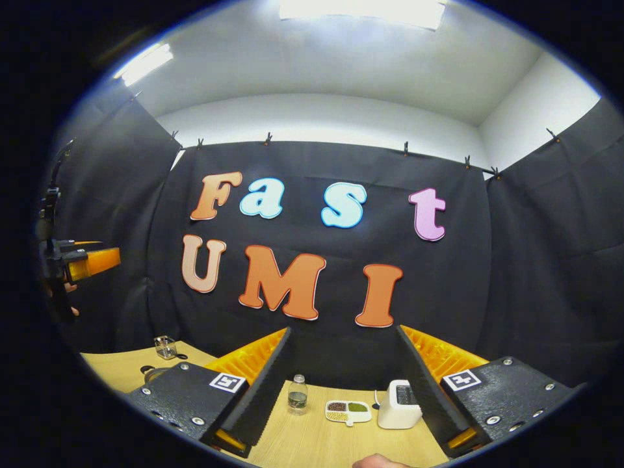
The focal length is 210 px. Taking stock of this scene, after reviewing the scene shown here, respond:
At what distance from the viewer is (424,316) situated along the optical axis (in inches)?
25.38

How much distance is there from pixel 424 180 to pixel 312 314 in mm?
745

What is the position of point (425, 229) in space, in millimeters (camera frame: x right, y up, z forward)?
(420, 27, 721)

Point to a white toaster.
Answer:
(400, 405)

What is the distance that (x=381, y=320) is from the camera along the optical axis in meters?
0.66

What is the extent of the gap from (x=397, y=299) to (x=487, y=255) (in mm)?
450

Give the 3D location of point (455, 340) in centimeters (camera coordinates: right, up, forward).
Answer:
(55.0, -46.3, 59.4)

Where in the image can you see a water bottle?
(298, 394)

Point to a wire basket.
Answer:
(165, 346)

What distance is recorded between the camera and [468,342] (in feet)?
1.91

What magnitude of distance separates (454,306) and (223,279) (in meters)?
0.91

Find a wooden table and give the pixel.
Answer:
(316,442)

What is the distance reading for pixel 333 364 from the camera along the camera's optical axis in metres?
0.65

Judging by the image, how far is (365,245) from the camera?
0.73 m

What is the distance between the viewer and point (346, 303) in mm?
701

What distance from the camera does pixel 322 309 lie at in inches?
27.81

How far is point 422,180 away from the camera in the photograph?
2.546ft

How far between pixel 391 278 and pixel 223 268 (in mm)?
649
